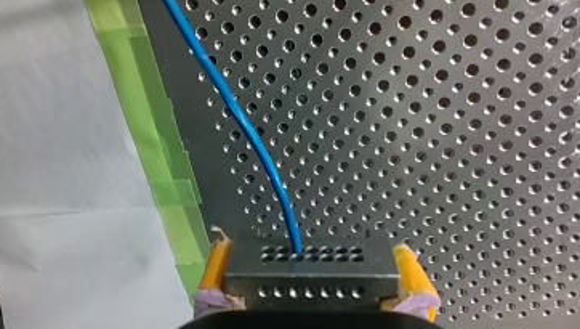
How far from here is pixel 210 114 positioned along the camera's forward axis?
38.2cm

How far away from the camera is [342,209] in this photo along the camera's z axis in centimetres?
40.1

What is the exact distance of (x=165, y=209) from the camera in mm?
435

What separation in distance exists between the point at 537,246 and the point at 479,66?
162 millimetres

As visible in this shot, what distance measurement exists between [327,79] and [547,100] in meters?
0.15

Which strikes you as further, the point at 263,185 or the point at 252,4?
the point at 263,185

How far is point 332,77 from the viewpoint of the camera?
13.78 inches

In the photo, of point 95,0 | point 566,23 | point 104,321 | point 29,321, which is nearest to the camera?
point 566,23

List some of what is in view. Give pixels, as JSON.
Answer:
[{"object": "grey connector", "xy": [311, 278]}, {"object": "blue cable", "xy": [236, 117]}]

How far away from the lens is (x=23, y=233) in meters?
0.51

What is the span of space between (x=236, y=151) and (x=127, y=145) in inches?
3.74

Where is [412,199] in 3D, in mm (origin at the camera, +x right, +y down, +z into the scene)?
(99, 28, 385)

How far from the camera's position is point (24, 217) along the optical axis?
0.49 m

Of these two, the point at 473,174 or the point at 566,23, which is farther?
the point at 473,174

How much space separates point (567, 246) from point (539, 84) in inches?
5.55

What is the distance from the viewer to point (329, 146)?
0.38 meters

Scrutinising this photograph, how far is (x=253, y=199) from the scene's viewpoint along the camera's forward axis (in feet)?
1.36

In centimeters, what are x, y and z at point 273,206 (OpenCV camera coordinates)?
(-1.4, 3.6, 41.3)
